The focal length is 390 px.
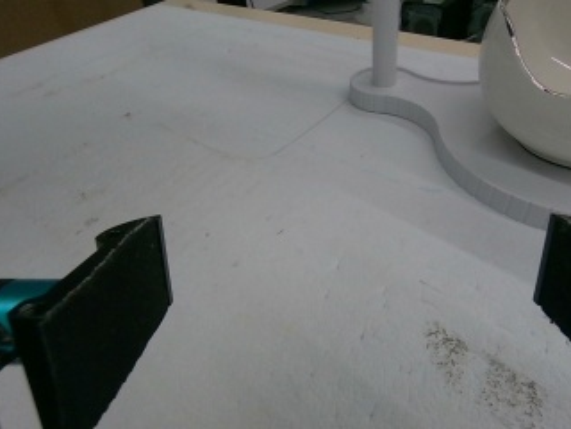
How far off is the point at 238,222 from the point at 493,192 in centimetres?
15.0

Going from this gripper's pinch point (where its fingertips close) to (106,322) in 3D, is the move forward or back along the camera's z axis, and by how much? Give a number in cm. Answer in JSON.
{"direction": "back", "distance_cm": 4.0}

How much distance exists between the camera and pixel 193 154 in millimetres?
301

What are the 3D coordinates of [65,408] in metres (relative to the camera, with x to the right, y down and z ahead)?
(-0.034, 0.030, 0.062)

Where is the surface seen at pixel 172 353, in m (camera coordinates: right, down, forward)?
(-0.052, 0.063, 0.181)

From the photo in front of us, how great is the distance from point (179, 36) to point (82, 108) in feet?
0.629

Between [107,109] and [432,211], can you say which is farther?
[107,109]

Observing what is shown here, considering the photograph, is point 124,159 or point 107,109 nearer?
point 124,159

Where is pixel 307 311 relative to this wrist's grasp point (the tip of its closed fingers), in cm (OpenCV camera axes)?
(-0.5, 4.0, 7.5)

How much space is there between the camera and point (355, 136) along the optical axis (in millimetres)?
289

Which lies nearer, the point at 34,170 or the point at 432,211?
the point at 432,211

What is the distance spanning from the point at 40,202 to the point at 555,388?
320 mm

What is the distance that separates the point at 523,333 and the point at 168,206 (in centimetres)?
21.2

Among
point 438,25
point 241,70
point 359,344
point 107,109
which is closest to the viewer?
point 359,344

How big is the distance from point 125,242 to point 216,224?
0.161 meters

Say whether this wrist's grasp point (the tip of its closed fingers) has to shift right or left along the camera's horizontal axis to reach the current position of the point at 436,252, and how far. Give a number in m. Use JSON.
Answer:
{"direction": "right", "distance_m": 0.064}

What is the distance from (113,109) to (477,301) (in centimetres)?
35.4

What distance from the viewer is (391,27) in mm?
289

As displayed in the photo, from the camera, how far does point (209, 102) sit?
36.2cm

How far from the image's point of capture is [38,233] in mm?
258

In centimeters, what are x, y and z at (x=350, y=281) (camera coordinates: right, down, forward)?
(3.3, 3.4, 19.5)

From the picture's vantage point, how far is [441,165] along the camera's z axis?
251 millimetres

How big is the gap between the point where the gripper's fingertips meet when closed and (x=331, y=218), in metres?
0.119

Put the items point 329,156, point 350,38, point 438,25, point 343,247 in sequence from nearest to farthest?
1. point 343,247
2. point 329,156
3. point 350,38
4. point 438,25

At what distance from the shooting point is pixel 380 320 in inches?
6.96

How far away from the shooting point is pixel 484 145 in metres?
0.240

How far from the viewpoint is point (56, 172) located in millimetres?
309
